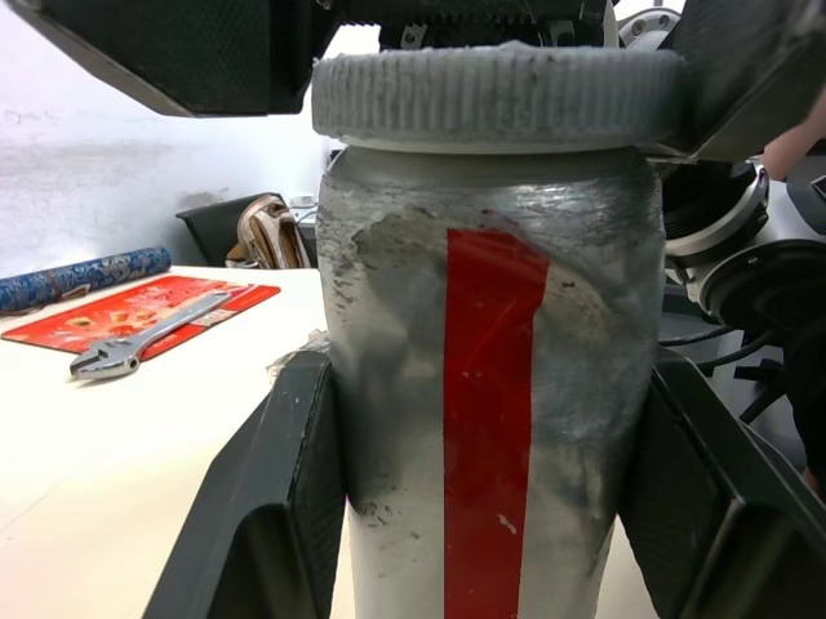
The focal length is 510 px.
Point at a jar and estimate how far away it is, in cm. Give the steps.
Pixel: (485, 426)
Edge pixels: (329, 332), (657, 332)
Span in pixels = 657 - 329 = 328 px
Real span: about 4.5 cm
Distance from the camera = focal length * real span / span in pixels = 510 * 4.5 / 328 = 7.0 cm
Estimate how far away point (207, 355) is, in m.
0.509
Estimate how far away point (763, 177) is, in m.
0.236
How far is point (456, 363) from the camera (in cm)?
6.5
